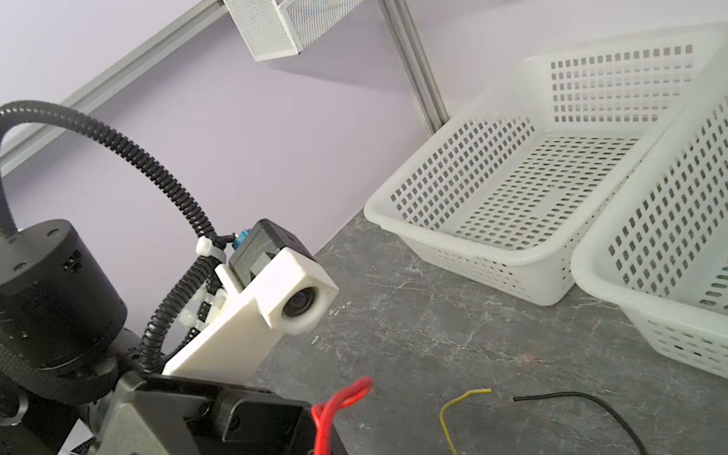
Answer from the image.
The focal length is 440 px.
What is the distance between the camera and the surface at (615, 368)? Give it in inches. Reply in plain English.
About 15.6 inches.
hey which is further back, the surface at (286, 179) or the surface at (199, 278)
Reply in plain English.
The surface at (286, 179) is farther.
Determine whether the surface at (308, 118) is located at a distance greater than 20 inches from the camera. Reply YES or NO.
YES
Which is the more distant of the surface at (467, 115) and the surface at (411, 407)? Reply in plain English.
The farther one is the surface at (467, 115).
What's the camera's distance to the surface at (662, 406)? Give it in inches. Reply in plain English.
14.1 inches or so.
Please determine how far apart the surface at (411, 407) and the surface at (662, 406) are. Give it in inches. Reply in plain English.
They're about 8.0 inches apart.
Give an estimate of the distance between the surface at (308, 118) and the surface at (615, 368). Give it in inches. Reply in plain English.
I get 22.8 inches.
